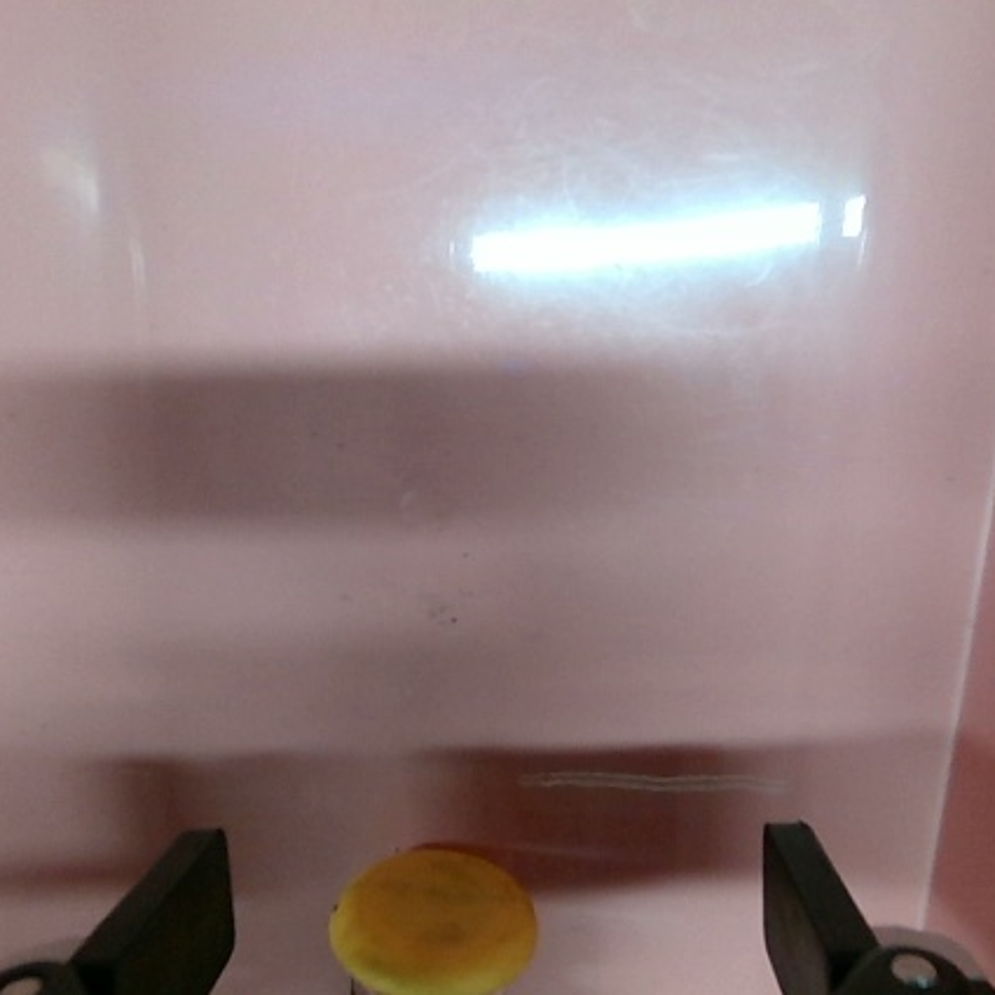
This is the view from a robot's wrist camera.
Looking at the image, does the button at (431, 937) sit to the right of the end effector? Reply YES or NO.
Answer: NO
